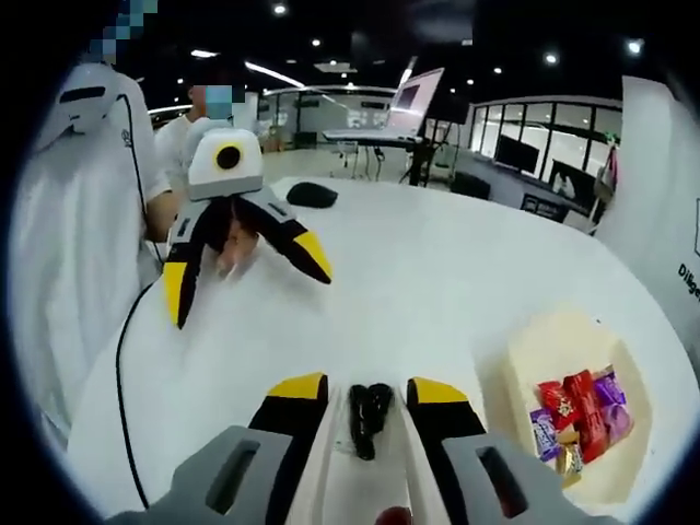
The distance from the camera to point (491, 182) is 213.4 centimeters.
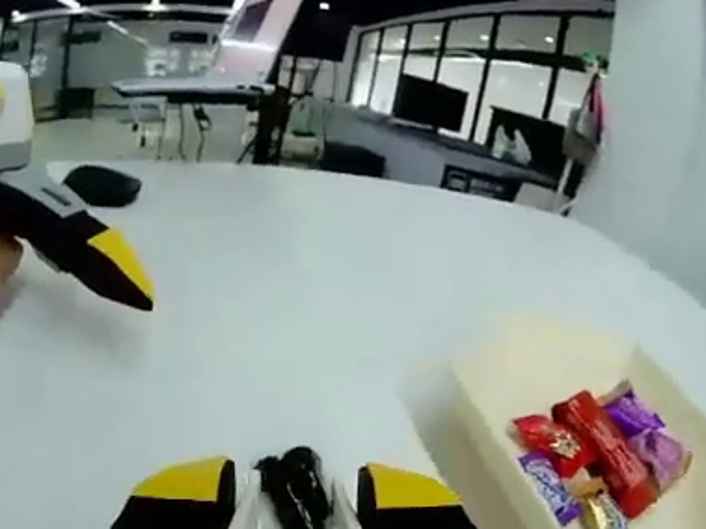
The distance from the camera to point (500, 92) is 396.3 centimeters.
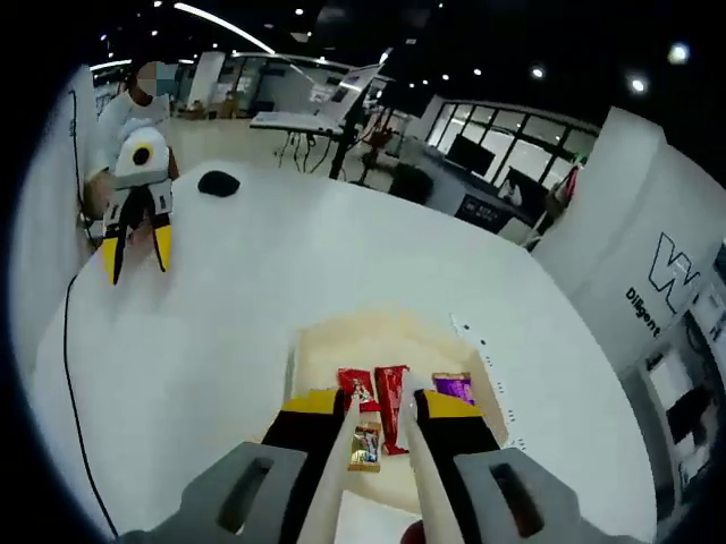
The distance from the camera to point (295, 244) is 34.1 centimeters.
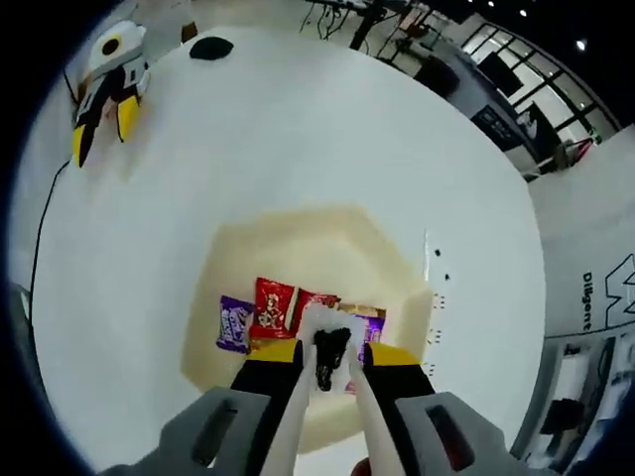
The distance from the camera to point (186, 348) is 13.3 centimeters.
